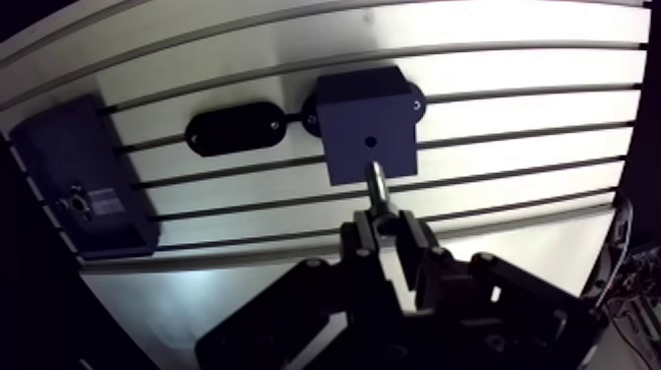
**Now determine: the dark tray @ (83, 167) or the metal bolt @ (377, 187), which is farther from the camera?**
the dark tray

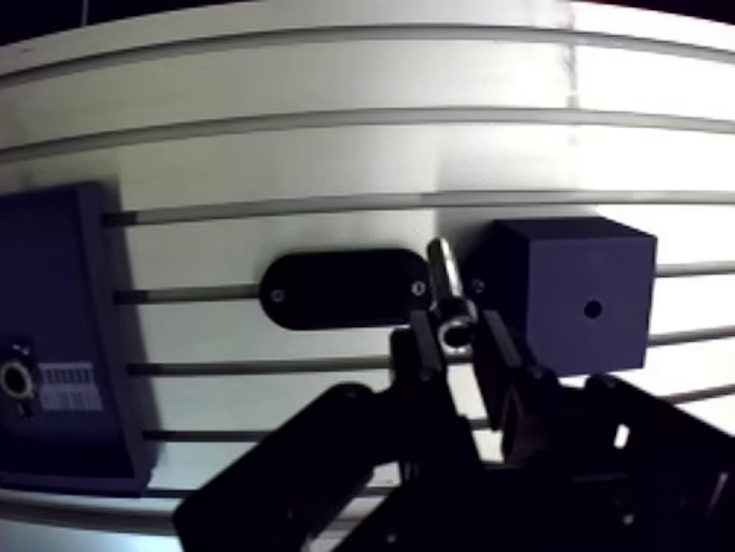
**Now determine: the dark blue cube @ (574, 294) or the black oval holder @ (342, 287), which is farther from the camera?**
the black oval holder

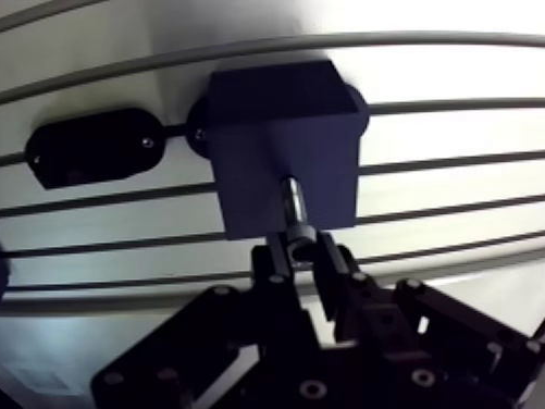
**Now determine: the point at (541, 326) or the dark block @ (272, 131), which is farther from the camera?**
the point at (541, 326)

